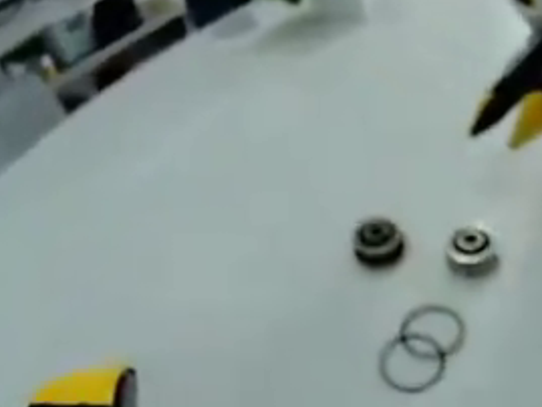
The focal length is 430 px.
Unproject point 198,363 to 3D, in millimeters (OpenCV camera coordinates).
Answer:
(-61, 128, 326)

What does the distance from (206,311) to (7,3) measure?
8.002 feet

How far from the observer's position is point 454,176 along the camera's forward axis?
15.17 inches

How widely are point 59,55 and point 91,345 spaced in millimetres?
2186

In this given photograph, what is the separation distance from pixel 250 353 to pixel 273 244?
0.118 meters

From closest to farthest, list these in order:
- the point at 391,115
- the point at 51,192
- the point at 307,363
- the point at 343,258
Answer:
the point at 307,363, the point at 343,258, the point at 391,115, the point at 51,192

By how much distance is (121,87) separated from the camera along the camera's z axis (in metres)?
1.080

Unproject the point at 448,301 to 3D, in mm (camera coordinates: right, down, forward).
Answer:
(127, 73, 288)

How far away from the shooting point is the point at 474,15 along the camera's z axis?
699 millimetres

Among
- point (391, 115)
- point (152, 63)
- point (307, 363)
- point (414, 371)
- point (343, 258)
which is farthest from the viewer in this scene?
point (152, 63)

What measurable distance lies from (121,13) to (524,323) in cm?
237.8

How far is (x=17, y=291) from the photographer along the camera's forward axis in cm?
50.2

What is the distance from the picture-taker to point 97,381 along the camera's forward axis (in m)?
0.098

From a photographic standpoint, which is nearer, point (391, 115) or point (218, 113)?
point (391, 115)

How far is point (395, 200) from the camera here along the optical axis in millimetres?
391

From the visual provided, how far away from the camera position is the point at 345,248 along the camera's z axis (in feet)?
1.204

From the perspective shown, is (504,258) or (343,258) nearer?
(504,258)

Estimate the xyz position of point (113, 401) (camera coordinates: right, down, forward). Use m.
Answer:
(-0.040, 0.048, 0.092)

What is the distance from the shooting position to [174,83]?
919 mm

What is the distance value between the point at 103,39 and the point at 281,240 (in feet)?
7.172

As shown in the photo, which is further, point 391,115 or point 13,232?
point 13,232

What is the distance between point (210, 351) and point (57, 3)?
105.55 inches

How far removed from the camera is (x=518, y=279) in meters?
0.276
